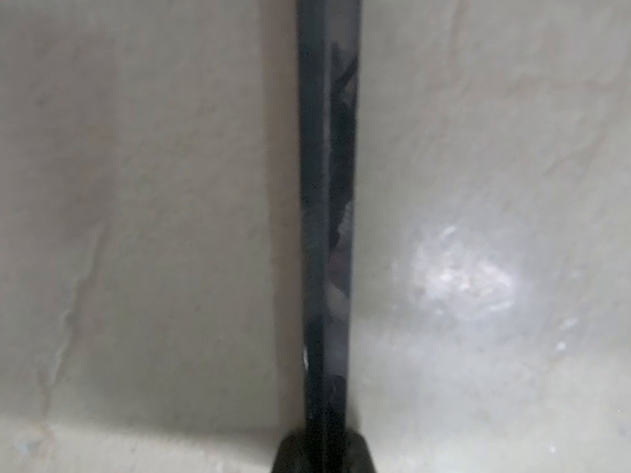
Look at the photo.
camera to the point at 212,59 distance pls
In centimetres, please. No need to be exact.
=> Approximately 6 cm.
At what distance from the camera does the point at 353,214 appear? In centimetres, please. No need to be exact.
=> Approximately 7 cm.
What is the depth value of the point at 591,260? In centimetres, please. No need to be exact.
=> Approximately 8 cm.
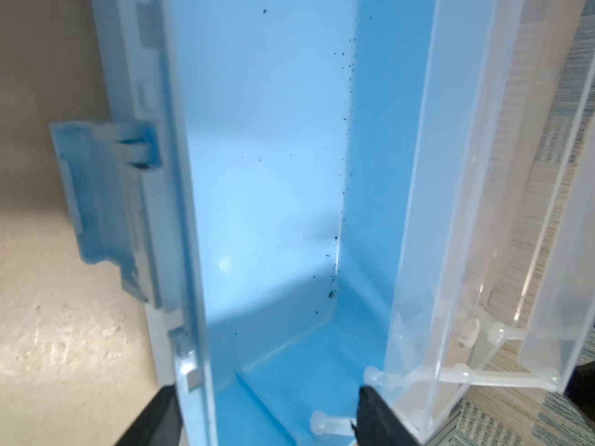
camera to the point at 277,68 distance pls
In centimetres, please. No need to be exact.
=> Approximately 16 cm.
At what distance from the camera does the point at 38,309 appear? In centimetres, please. No need to be exact.
=> Approximately 12 cm.
What is the depth value of the point at 162,306? In centimetres, please. No need to be exact.
=> Approximately 8 cm.
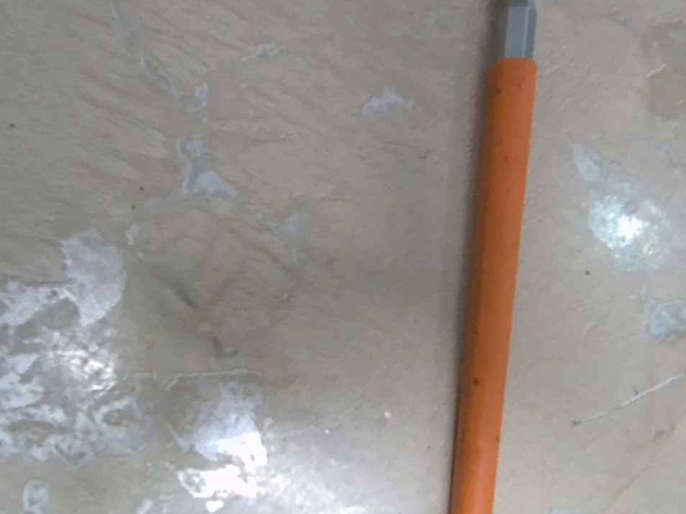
camera to the point at 149,132 distance pls
In centimetres, please. No need to be exact.
=> Approximately 12 cm.
At what distance from the camera does the point at 478,452 appear? In centimetres, please. No need to be exact.
=> Approximately 13 cm.
What is the depth value of the point at 381,193? In centimetres, please. No need to be exact.
=> Approximately 13 cm.
